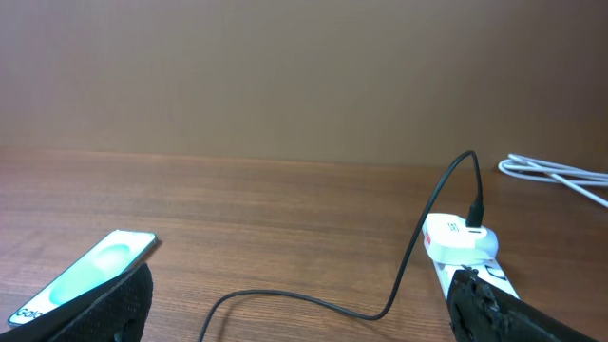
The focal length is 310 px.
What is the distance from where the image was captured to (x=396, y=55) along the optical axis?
1.797ft

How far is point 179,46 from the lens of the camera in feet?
1.906

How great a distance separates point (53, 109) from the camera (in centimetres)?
66.9

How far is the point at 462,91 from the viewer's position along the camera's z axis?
562 mm

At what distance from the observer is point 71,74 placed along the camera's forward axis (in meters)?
0.629

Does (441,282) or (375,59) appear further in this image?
(375,59)

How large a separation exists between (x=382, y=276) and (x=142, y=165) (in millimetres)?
518

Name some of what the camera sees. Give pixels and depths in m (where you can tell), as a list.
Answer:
- phone [86, 274]: 0.342 m
- cable [327, 305]
- socket [465, 240]: 0.323 m

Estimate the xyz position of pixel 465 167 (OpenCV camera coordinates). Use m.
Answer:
(0.335, -0.005, 0.623)

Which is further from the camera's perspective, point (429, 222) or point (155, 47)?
point (155, 47)

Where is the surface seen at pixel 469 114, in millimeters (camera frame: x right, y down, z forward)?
(319, -105, 579)

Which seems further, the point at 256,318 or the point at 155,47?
the point at 155,47

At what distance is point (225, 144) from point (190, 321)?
0.419 meters

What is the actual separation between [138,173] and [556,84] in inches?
30.93

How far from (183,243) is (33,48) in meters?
0.555

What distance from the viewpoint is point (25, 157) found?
0.668 m

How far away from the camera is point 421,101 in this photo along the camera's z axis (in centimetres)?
57.8

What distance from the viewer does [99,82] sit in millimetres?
630
